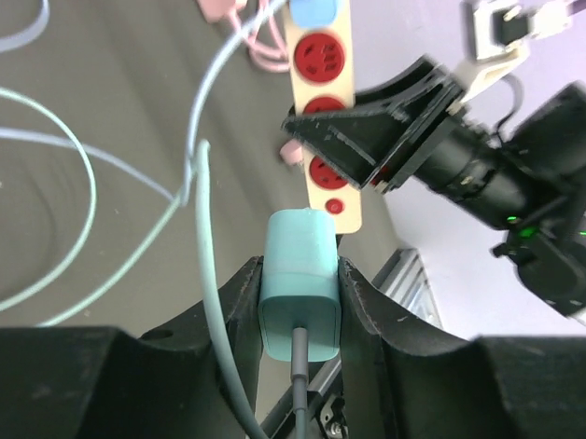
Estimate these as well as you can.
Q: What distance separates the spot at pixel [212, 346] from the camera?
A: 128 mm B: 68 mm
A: B: 68 mm
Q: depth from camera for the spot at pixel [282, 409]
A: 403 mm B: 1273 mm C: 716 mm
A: A: 403 mm
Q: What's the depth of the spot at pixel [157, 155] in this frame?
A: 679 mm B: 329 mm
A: B: 329 mm
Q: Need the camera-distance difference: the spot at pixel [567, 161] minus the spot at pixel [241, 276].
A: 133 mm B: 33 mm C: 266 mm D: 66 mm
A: A: 133 mm
